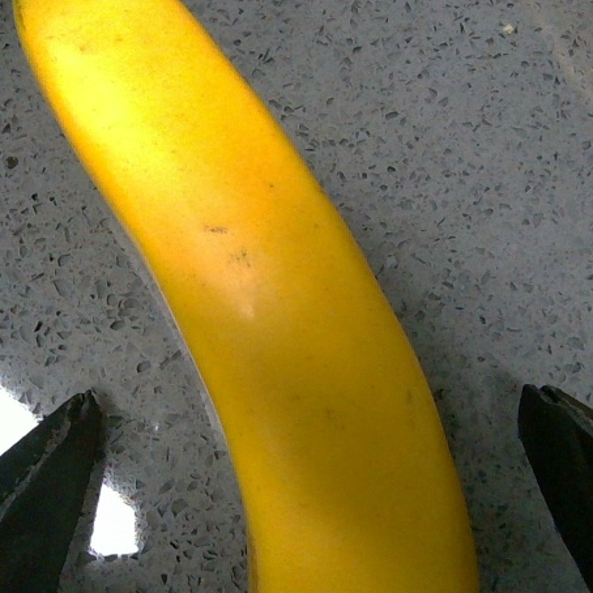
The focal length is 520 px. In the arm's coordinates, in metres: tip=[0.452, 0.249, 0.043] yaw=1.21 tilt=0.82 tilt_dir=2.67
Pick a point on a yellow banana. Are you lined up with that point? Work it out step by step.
Yellow banana: pixel (295, 338)
Where the gripper would land if lowered straight down: (292, 402)
Offset right in the picture ≈ -0.005 m
Offset up in the picture ≈ 0.007 m
Picture right, in the arm's axes = (cos(yaw), sin(yaw)) = (cos(1.21), sin(1.21)) = (0.353, 0.936)
Picture up, in the arm's axes = (-sin(yaw), cos(yaw)) = (-0.936, 0.353)
Move = offset right · picture right + offset up · picture up = -0.005 · (0.353, 0.936) + 0.007 · (-0.936, 0.353) = (-0.008, -0.002) m
Goal = tip + move = (0.452, 0.249) + (-0.008, -0.002) = (0.444, 0.247) m
Length of the move = √((-0.008)² + (-0.002)²) = 0.008 m
Lined up (within 0.02 m)? 0.008 < 0.02, so yes
